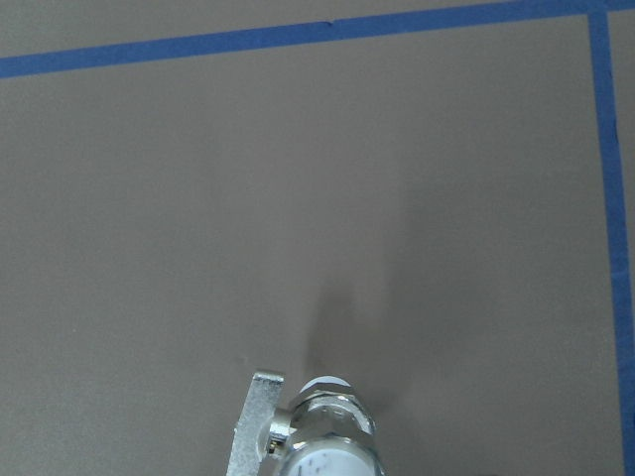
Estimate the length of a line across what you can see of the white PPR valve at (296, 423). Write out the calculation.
Physical size ≈ 6.0 cm
Edge pixels: (238, 423), (373, 423)
Apparent size = 373 − 238 = 135 px
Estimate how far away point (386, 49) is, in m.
0.234
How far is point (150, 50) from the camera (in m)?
0.234
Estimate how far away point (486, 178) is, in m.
0.237
